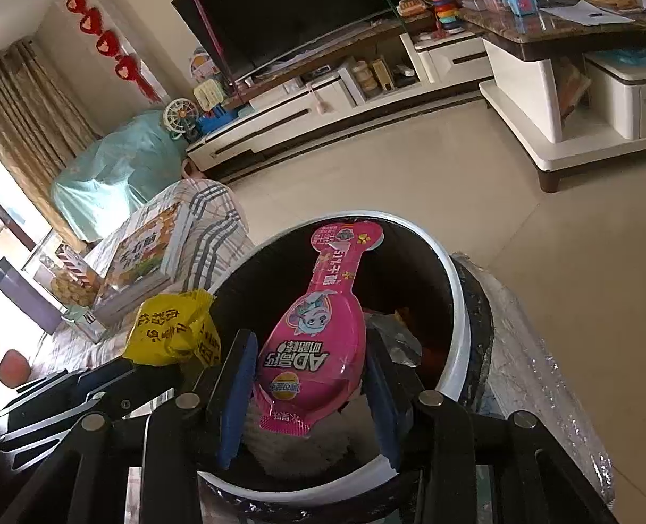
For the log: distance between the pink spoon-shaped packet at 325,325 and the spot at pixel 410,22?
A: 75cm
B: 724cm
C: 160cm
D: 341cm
C
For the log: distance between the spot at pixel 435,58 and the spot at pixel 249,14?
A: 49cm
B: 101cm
B
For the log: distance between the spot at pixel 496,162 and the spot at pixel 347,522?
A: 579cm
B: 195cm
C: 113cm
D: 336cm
C
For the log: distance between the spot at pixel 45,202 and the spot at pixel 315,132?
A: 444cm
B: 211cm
B
